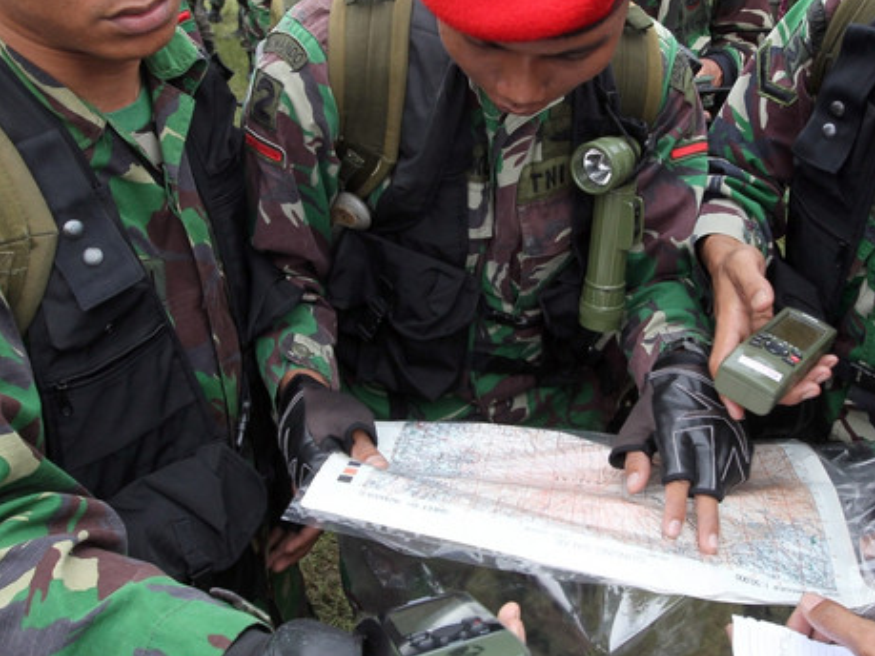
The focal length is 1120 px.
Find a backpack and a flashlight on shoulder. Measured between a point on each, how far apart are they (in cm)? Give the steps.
Backpack: at (387, 50), depth ≈ 104.3 cm
Flashlight on shoulder: at (609, 227), depth ≈ 112.0 cm
Gap across the image ≈ 26.4 cm
Depth gap = 112.0 - 104.3 = 7.7 cm
Straight-line distance = √(gap across the image² + depth gap²) = √(26.4² + 7.7²) = 27.5 cm
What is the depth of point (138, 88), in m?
0.955
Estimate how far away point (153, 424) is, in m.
0.922
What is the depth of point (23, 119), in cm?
84.1
